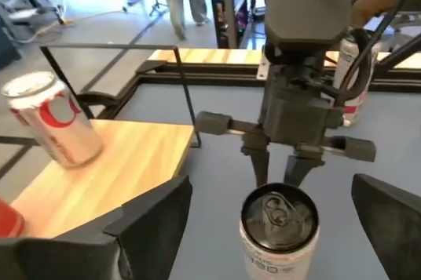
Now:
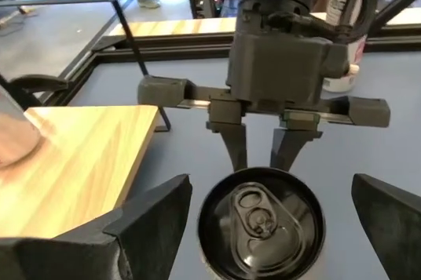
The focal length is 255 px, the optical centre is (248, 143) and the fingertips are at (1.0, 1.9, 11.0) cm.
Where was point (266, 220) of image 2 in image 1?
[282, 216]
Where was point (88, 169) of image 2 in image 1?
[139, 173]
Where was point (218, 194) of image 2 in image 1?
[253, 197]
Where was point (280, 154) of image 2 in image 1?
[293, 174]
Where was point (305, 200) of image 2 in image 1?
[309, 208]
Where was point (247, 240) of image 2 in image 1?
[270, 226]
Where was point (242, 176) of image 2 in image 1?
[268, 187]
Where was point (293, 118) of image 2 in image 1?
[304, 149]
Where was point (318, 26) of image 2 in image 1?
[326, 88]
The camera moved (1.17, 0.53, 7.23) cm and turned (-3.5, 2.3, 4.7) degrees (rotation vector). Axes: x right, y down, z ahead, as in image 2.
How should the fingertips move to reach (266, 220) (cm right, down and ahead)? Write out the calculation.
Same point in image 1: (282, 216)
Lens distortion: small
Corrected for the turn = (282, 216) rotated by (3.5, -2.3, -4.7) degrees = (276, 197)
Disparity in y = 197 − 220 = -23 px
Pixels from centre = 197 − 143 = 54 px
Depth = (focal length × move down − pixels from centre × move ahead) ÷ disparity = (255 × 0.53 − 54 × 7.23) ÷ (-23) = (135.15 − 390.42) ÷ (-23) = -255.27 ÷ (-23) = 11.1 cm
Right of the camera = (x − centre x) × depth ÷ focal length = (266 − 248) × 11.1 ÷ 255 = 0.8 cm
Down from the camera = (y − centre y) × depth ÷ focal length = (220 − 143) × 11.1 ÷ 255 = 3.4 cm
From the fingertips = (right, down, depth) − fingertips = (0.8, 3.4, 11.1) − (1.0, 1.9, 11.0) = (-0.2, 1.5, 0.1) cm
Would the fingertips close on that exact spot? maybe
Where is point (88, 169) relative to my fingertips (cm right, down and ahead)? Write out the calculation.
Same point in image 1: (139, 173)
Lens distortion: small
Corrected for the turn = (139, 173) rotated by (3.5, -2.3, -4.7) degrees = (130, 167)
Disparity in x = 130 − 88 = 42 px
Pixels from centre = 130 − 248 = -118 px
Depth = (focal length × move right − pixels from centre × move ahead) ÷ disparity = (255 × 1.17 − (-118) × 7.23) ÷ 42 = (298.35 − (-853.14)) ÷ 42 = 1151.49 ÷ 42 = 27.4 cm
Right of the camera ≈ -17.4 cm
Down from the camera ≈ 2.8 cm
From the fingertips = (right, down, depth) − fingertips = (-17.4, 2.8, 27.4) − (1.0, 1.9, 11.0) = (-18.4, 0.9, 16.4) cm
Would the fingertips close on that exact spot? no
